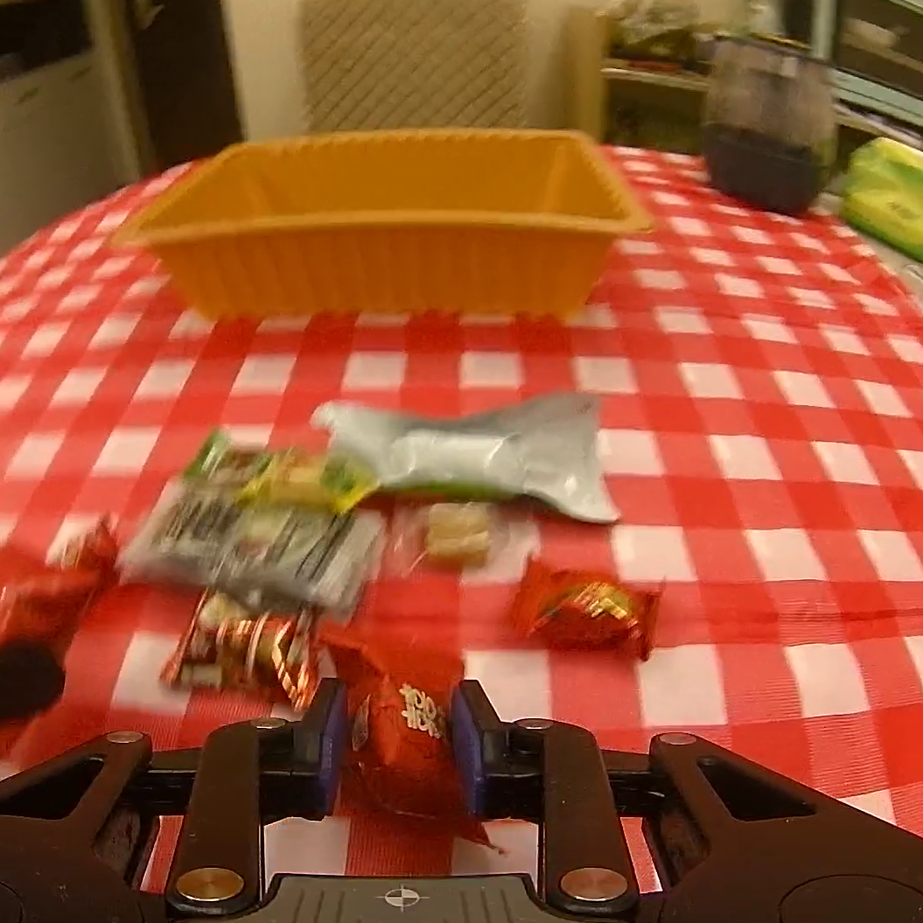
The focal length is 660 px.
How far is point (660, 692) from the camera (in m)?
0.19
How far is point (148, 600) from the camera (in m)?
0.22
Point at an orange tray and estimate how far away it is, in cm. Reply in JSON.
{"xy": [370, 220], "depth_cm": 27.8}
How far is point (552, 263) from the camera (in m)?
0.30
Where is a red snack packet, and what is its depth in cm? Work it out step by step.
Location: (565, 606)
Edges: (514, 596), (655, 625)
Apparent size = √((655 - 514)² + (625 - 596)²) = 144 px
True size ≈ 4.5 cm
Distance from the camera = focal length × true size / apparent size = 660 × 4.5 / 144 = 20.6 cm
